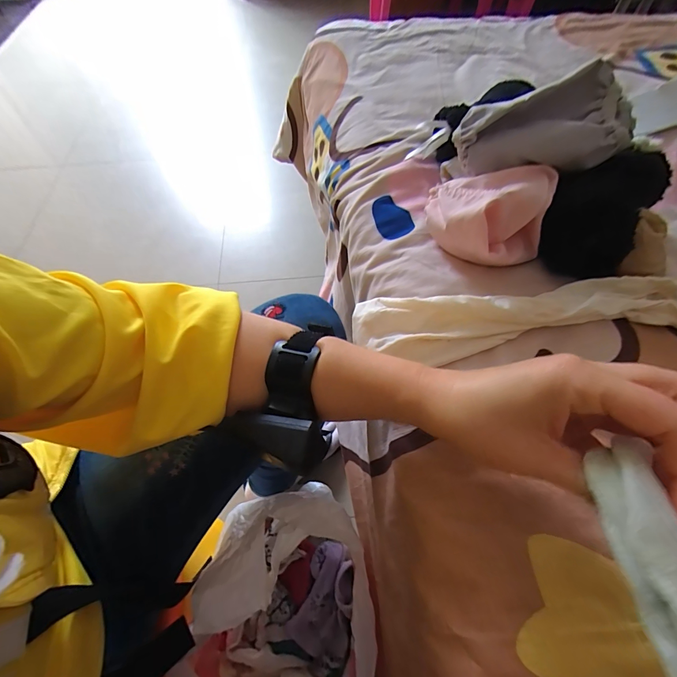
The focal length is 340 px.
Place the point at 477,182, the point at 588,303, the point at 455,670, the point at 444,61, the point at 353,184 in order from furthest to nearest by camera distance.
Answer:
the point at 444,61
the point at 353,184
the point at 477,182
the point at 588,303
the point at 455,670

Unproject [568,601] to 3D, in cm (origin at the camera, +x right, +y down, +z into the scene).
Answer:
(13.4, 15.4, 20.1)

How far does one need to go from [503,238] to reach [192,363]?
276mm

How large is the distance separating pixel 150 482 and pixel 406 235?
353 millimetres

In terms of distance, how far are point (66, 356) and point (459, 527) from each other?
268mm

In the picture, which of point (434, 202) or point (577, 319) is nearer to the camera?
point (577, 319)

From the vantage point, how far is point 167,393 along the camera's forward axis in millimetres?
244

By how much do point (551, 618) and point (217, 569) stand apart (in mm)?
305

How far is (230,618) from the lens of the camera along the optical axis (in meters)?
0.340

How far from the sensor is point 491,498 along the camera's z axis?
0.232 m

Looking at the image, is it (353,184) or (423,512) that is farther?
(353,184)

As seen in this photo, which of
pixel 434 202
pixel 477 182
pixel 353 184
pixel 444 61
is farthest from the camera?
pixel 444 61

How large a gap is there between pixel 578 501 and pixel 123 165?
1403 mm

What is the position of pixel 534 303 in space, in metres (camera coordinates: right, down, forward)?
(0.158, -0.028, 0.277)

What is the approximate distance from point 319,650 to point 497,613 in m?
0.447

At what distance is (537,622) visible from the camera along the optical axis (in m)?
0.198

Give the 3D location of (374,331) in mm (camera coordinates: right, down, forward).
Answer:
(32, -6, 304)

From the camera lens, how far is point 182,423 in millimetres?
257

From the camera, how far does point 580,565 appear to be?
20.9 centimetres

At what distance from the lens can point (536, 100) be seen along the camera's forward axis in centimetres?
29.2

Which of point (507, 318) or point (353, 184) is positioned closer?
point (507, 318)

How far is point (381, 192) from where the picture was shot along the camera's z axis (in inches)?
15.50

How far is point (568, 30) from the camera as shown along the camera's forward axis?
0.580 metres
